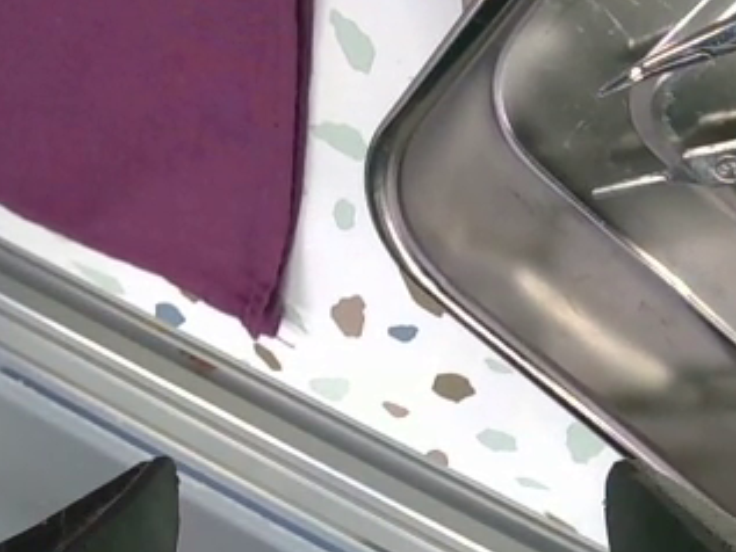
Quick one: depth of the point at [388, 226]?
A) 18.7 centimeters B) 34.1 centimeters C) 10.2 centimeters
A
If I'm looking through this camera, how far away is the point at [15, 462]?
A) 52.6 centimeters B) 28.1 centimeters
A
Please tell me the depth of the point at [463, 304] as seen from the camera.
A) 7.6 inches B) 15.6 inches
A
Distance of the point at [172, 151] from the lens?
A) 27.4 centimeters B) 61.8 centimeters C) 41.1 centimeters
A
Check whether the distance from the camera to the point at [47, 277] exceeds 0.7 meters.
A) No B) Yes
A
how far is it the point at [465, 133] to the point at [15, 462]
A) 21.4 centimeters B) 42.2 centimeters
B
